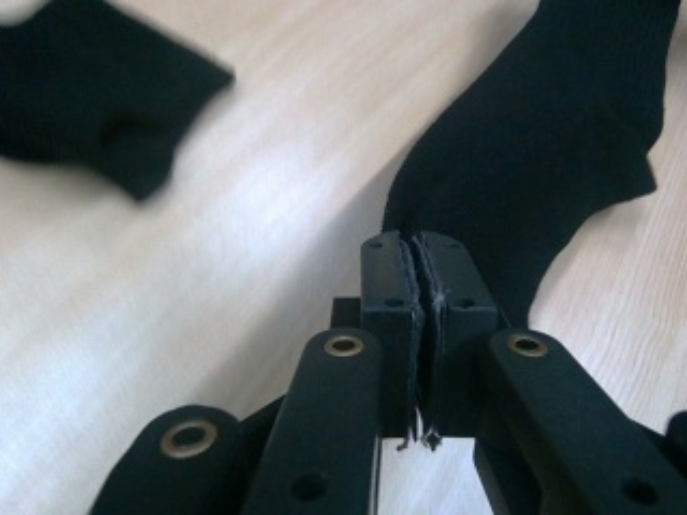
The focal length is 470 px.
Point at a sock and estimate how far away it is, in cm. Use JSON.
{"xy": [527, 157], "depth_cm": 18.6}
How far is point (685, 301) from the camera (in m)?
0.197
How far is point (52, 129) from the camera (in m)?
0.146
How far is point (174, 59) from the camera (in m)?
0.182
